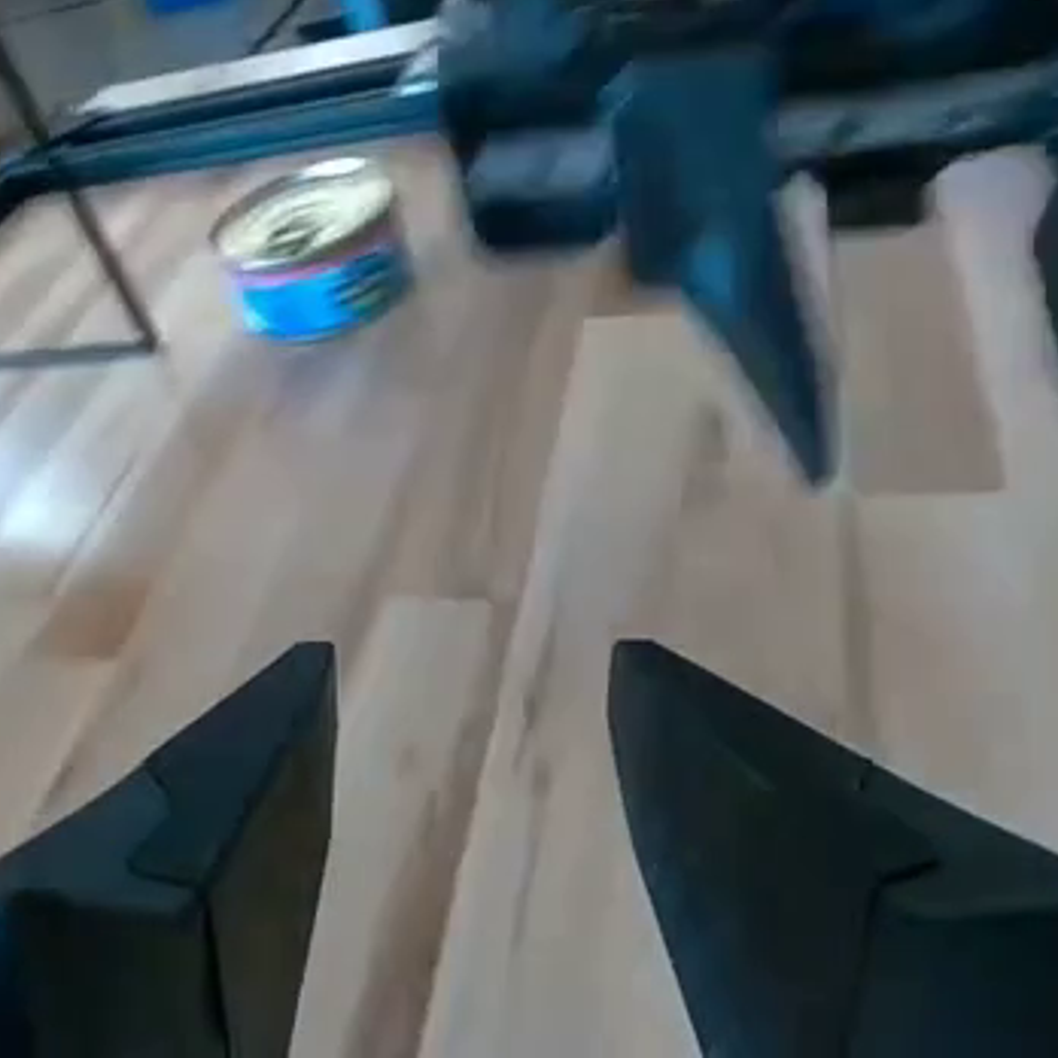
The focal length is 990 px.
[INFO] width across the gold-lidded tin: 7.4 cm
